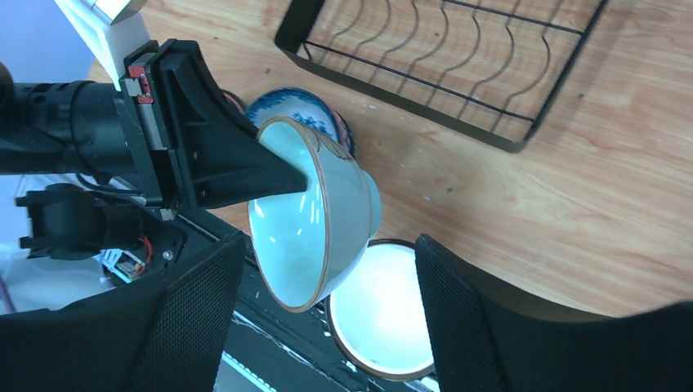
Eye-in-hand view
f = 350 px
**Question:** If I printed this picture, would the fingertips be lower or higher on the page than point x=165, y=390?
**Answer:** In the picture, the fingertips appear higher than point x=165, y=390.

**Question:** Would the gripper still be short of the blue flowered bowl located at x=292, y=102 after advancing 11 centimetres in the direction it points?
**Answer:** yes

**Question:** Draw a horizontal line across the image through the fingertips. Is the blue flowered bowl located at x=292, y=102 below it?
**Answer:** No.

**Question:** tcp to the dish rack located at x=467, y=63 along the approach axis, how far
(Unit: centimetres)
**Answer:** Around 27.4 centimetres forward.

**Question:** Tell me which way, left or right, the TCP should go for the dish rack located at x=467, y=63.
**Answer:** That's right.

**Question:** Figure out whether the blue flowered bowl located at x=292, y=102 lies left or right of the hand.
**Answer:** Hmm, left.

